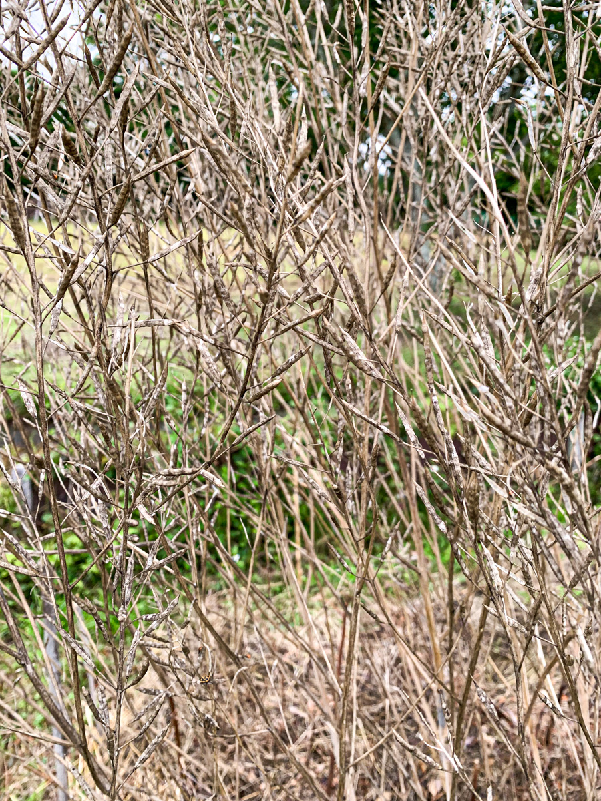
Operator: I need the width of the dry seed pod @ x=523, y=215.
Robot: 0.6 centimetres, roughly.
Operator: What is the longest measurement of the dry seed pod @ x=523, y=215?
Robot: 5.2 centimetres, roughly.
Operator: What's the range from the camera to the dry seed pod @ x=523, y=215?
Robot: Maybe 50.8 centimetres.
